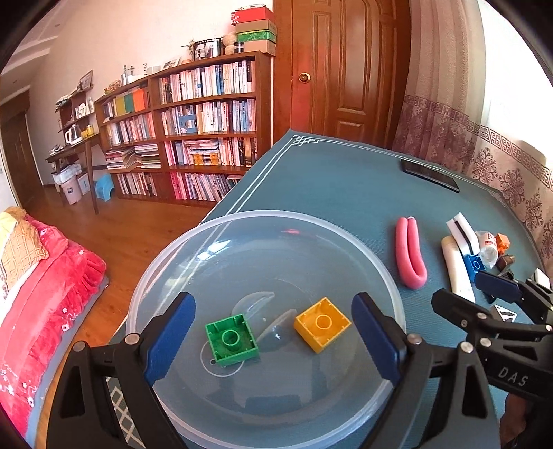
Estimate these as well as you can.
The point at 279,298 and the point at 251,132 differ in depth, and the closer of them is the point at 279,298.
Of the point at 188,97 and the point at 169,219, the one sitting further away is the point at 169,219.
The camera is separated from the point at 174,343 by 8 cm.
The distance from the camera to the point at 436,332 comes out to 15 cm.
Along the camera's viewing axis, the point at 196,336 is 16 cm out.
